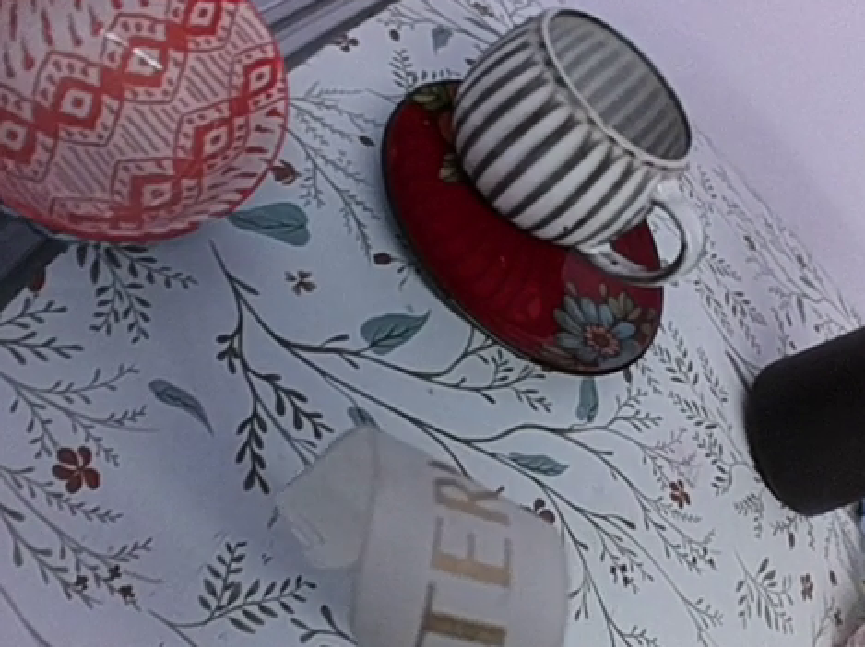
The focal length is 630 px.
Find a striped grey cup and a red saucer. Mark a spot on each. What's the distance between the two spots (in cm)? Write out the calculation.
Striped grey cup: at (574, 131), depth ~ 21.8 cm
Red saucer: at (581, 321), depth ~ 27.9 cm
Difference in the image plane ~ 6.8 cm
Depth difference = 27.9 - 21.8 = 6.1 cm
Total distance = sqrt(difference in the image plane**2 + depth difference**2) = sqrt(6.8**2 + 6.1**2) = 9.1 cm
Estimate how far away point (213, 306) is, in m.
0.20
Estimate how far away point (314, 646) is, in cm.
17.2
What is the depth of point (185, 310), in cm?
19.2
